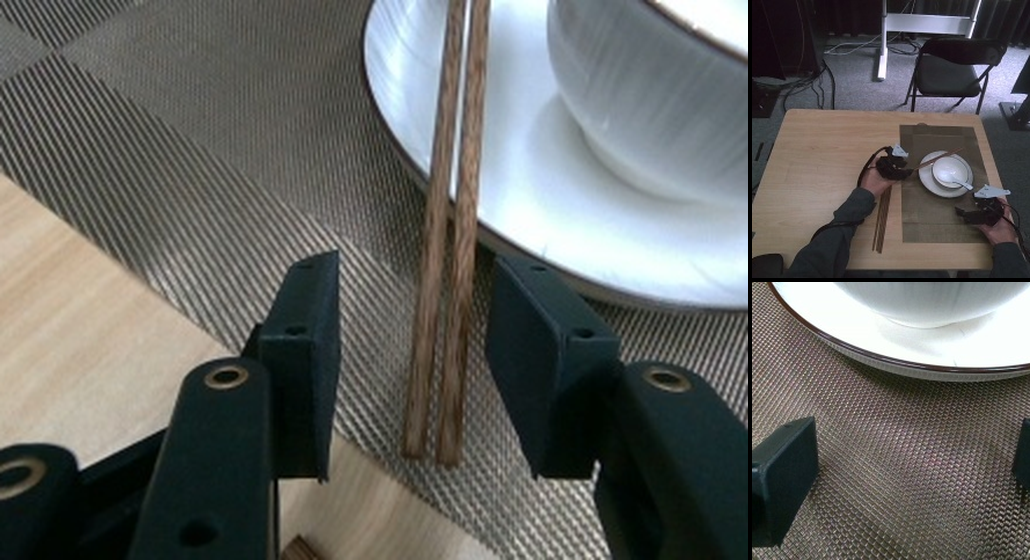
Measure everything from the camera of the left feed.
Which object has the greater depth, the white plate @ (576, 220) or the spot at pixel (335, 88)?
That's the spot at pixel (335, 88).
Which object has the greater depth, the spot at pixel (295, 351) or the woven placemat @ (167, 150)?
That's the woven placemat @ (167, 150).
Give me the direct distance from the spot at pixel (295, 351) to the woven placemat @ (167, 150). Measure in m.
About 0.132 metres.
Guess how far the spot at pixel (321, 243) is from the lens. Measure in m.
About 0.161 metres.
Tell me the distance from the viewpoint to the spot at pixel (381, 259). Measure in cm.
Maybe 16.0 centimetres.
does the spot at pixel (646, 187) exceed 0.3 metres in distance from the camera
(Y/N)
N
